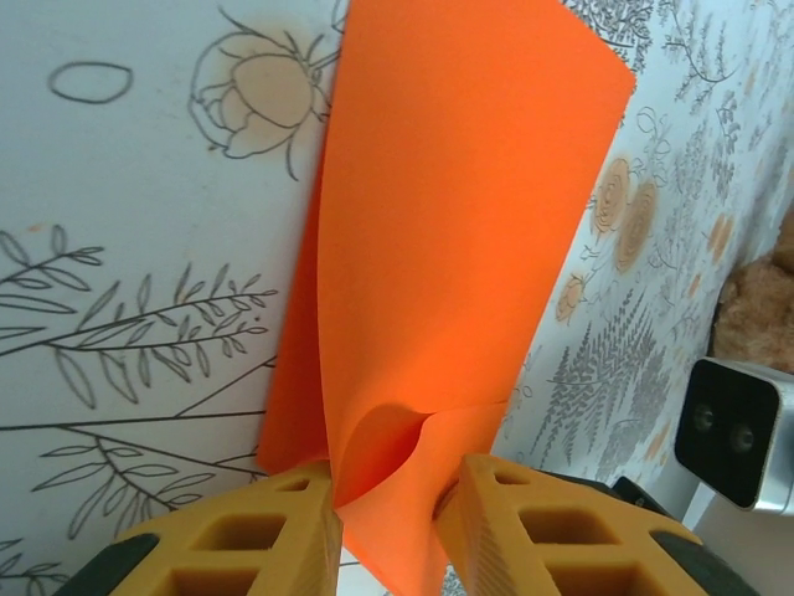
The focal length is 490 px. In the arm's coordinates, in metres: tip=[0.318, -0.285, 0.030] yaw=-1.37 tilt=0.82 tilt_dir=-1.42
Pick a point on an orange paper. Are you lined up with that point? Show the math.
Orange paper: at (478, 108)
Where the gripper would land, going straight down: (347, 441)
Error right in the picture ~ 0.042 m
Error up in the picture ~ 0.062 m
Picture right, in the arm's axes = (cos(yaw), sin(yaw)) = (cos(-1.37), sin(-1.37)) = (0.199, -0.980)
Picture up, in the arm's axes = (-sin(yaw), cos(yaw)) = (0.980, 0.199)
Move = error right * picture right + error up * picture up = 0.042 * (0.199, -0.980) + 0.062 * (0.980, 0.199) = (0.069, -0.029) m
Target = tip + move = (0.318, -0.285) + (0.069, -0.029) = (0.387, -0.314) m
Distance to move = sqrt(0.069**2 + (-0.029)**2) = 0.075 m
Lined up (within 0.02 m)? 0.075 >= 0.02, so no
